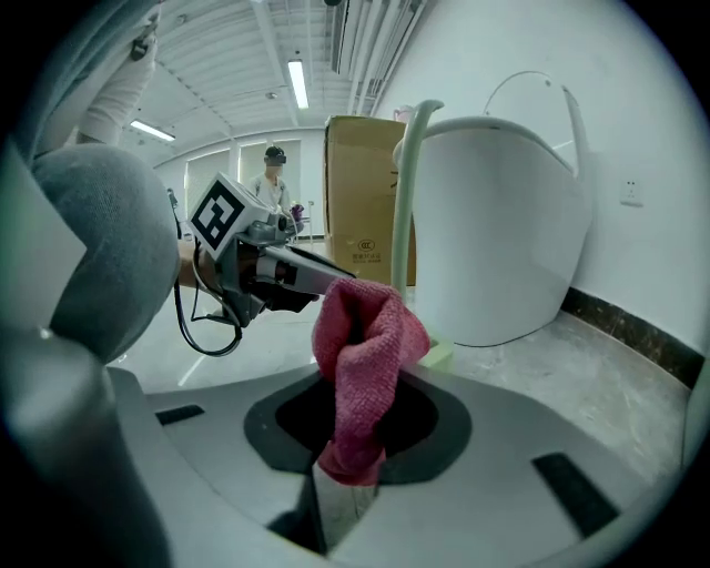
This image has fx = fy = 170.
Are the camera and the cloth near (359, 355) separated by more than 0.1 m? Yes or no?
no
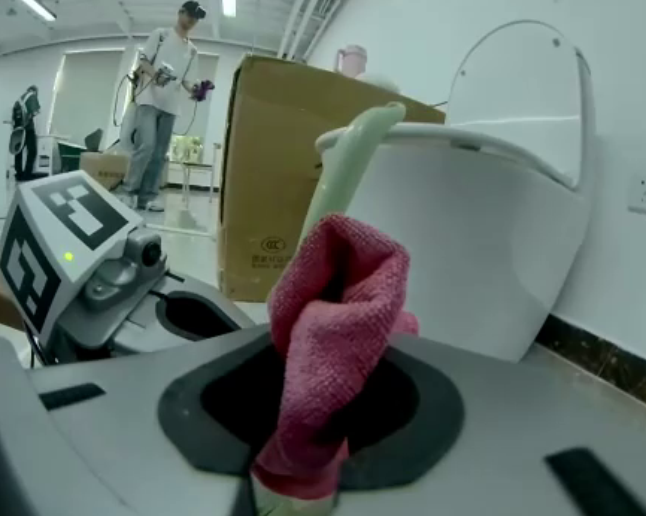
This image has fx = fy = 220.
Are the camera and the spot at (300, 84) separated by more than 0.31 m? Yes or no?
yes
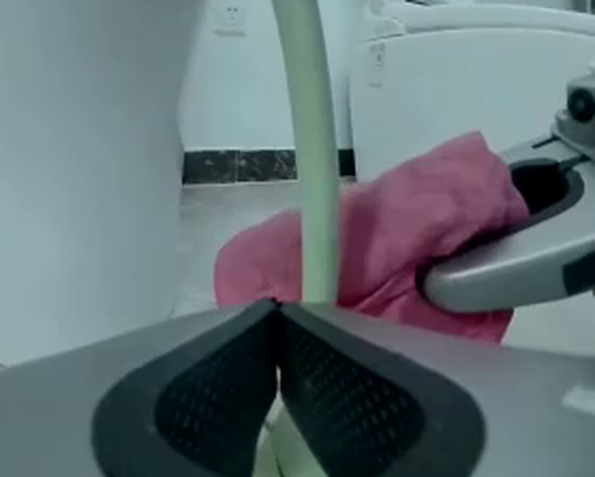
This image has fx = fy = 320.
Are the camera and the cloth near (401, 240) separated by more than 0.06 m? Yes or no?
yes
